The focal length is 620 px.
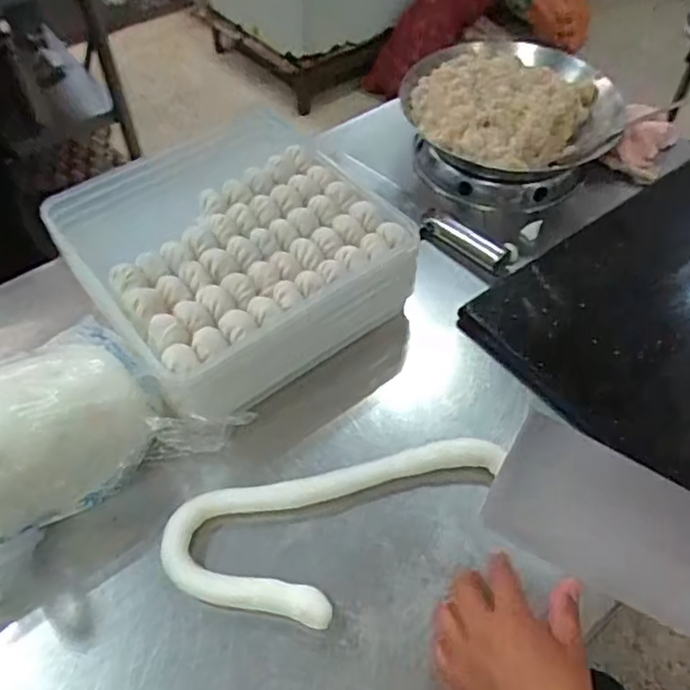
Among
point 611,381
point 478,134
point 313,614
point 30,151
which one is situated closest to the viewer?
point 313,614

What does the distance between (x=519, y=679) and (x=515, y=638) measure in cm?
2.8

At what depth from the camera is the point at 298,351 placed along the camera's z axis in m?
0.633

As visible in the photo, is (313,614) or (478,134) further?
(478,134)

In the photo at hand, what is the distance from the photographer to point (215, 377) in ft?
1.878

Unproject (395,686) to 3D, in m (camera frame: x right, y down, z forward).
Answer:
(0.040, 0.271, 0.494)

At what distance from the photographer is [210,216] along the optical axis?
0.665m

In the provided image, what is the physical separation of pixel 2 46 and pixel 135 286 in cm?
117.6

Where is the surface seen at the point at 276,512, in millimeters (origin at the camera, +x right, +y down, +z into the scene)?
(-63, 154, 573)

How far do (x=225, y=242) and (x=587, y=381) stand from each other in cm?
40.6

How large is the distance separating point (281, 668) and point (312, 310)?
1.033ft

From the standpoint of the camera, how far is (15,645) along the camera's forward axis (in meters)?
0.526

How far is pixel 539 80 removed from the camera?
846 millimetres

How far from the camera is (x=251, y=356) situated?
583 mm

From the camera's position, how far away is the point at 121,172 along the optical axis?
0.701 m

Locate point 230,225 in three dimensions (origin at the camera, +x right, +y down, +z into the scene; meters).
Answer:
(-0.122, -0.128, 0.664)

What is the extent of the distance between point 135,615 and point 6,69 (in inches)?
55.97

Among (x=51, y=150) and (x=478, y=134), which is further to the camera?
(x=51, y=150)

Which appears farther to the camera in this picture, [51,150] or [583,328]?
[51,150]

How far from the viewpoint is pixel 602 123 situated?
0.827 m

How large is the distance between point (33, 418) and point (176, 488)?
0.565 ft

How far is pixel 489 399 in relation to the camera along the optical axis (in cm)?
65.4

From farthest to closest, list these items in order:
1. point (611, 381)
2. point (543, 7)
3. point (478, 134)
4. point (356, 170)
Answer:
point (543, 7)
point (356, 170)
point (478, 134)
point (611, 381)
